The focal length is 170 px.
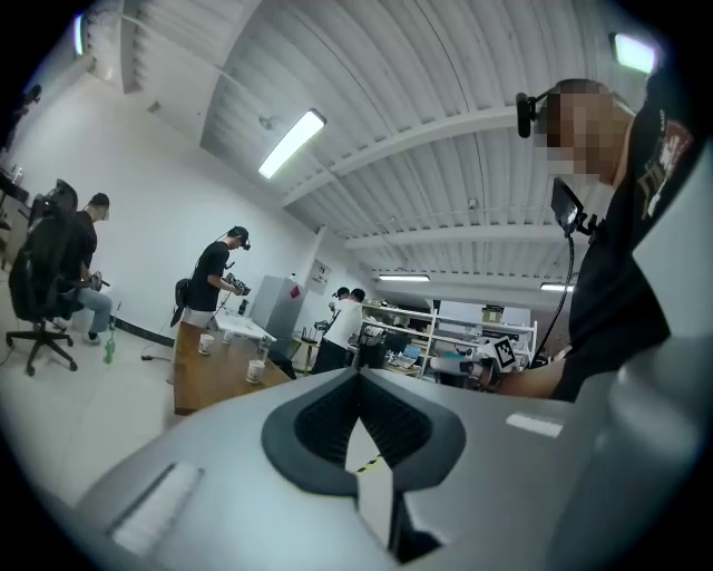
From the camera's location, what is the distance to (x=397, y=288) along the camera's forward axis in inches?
179.99

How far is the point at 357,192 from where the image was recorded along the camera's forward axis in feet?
7.385

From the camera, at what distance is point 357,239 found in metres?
3.471

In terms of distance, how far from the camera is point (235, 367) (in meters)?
0.711

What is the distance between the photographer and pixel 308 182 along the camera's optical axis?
86.21 inches

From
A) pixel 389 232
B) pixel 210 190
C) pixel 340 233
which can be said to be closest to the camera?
pixel 210 190

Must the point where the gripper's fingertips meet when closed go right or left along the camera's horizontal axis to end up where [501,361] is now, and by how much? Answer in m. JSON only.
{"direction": "right", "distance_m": 0.278}

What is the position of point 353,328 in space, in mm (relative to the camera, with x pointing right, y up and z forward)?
(-25, -539, 2032)

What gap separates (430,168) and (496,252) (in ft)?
6.288

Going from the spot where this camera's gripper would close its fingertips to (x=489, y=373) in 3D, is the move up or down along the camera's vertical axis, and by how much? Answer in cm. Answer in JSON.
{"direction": "down", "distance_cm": 11.4}

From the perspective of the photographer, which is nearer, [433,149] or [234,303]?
[433,149]

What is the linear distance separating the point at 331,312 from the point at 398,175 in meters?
2.826

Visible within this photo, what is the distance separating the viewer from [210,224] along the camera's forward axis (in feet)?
6.171

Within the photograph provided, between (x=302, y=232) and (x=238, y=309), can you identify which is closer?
(x=238, y=309)

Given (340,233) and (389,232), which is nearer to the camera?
(389,232)

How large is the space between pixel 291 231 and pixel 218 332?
231.7cm

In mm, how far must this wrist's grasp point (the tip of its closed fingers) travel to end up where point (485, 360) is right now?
306

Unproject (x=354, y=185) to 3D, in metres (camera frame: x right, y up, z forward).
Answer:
(-0.012, 1.381, 2.139)

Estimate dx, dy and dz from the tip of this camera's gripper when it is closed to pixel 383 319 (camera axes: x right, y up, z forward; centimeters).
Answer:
(78.4, -92.7, 453.0)

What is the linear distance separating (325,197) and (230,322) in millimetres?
2264

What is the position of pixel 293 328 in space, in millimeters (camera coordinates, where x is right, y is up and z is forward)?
(-958, -674, 2460)

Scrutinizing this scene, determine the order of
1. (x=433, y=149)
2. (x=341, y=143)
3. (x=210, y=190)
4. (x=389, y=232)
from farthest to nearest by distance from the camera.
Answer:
(x=389, y=232)
(x=210, y=190)
(x=341, y=143)
(x=433, y=149)

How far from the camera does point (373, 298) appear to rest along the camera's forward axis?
16.813 feet

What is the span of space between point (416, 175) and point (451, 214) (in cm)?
79.1

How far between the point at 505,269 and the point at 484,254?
694 millimetres

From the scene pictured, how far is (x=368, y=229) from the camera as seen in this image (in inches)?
121.05

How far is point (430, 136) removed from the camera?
105.4cm
